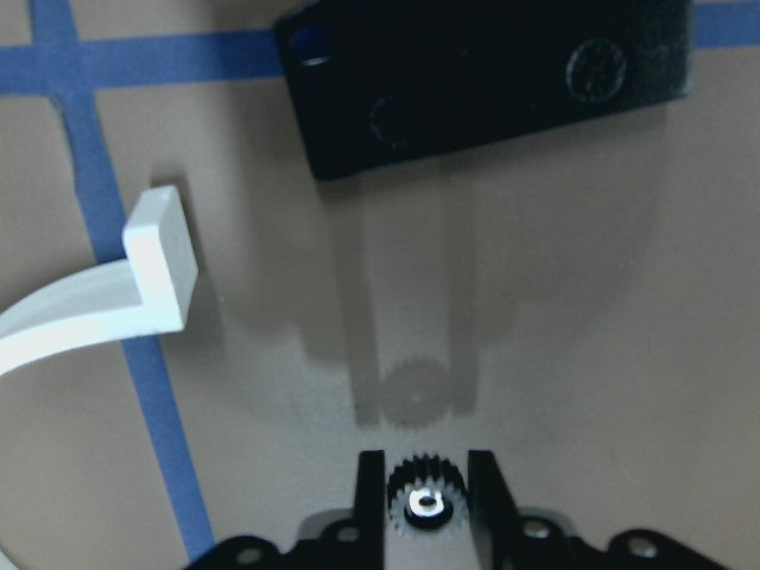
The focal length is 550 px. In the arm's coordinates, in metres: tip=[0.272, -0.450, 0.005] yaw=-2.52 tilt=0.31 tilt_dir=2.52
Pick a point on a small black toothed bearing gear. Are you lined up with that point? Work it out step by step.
Small black toothed bearing gear: pixel (425, 486)
Going straight down, the gripper lands at: (425, 484)
Offset right in the picture ≈ -0.002 m
Offset up in the picture ≈ 0.010 m
Picture right, in the arm's axes = (cos(yaw), sin(yaw)) = (cos(-2.52), sin(-2.52)) = (-0.813, -0.582)
Picture up, in the arm's axes = (-sin(yaw), cos(yaw)) = (0.582, -0.813)
Move = offset right × picture right + offset up × picture up = -0.002 × (-0.813, -0.582) + 0.010 × (0.582, -0.813) = (0.007, -0.007) m
Target = tip + move = (0.272, -0.450) + (0.007, -0.007) = (0.279, -0.457) m
Distance to move = √(0.007² + (-0.007)²) = 0.010 m
Lined up (within 0.02 m)? 0.010 < 0.02, so yes
